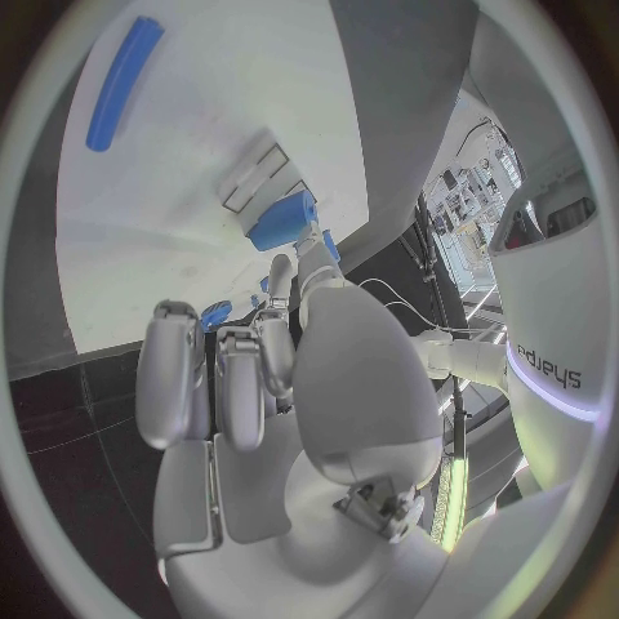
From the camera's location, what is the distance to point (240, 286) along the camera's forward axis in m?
0.284

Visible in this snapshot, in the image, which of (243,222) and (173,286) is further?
(173,286)

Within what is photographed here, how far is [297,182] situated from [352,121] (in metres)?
0.066

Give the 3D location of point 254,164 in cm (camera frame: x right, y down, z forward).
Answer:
(-3.3, -7.8, 9.9)

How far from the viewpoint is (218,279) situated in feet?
0.733

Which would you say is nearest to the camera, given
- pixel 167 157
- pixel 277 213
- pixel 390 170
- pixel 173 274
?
pixel 167 157

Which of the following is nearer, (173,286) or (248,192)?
(248,192)

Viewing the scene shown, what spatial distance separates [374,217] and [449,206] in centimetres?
311.1

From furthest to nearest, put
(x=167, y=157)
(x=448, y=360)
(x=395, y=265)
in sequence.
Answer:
(x=395, y=265) → (x=448, y=360) → (x=167, y=157)

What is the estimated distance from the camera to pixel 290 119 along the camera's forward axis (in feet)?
0.297

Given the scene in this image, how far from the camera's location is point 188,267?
0.544ft

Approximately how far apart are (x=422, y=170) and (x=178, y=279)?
398 mm

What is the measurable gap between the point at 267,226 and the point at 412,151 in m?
0.214

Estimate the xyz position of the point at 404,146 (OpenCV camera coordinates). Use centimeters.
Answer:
(12.5, -16.1, 15.7)

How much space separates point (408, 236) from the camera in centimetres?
70.0

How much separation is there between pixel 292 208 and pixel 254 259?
123 mm

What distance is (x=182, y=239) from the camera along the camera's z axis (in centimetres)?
12.9

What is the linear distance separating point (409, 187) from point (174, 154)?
36.3 centimetres

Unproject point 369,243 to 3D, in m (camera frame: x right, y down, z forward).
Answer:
(0.193, -0.154, 0.469)

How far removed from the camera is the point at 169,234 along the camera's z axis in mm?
115

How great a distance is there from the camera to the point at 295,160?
0.124m

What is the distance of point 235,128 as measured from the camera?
0.080 m
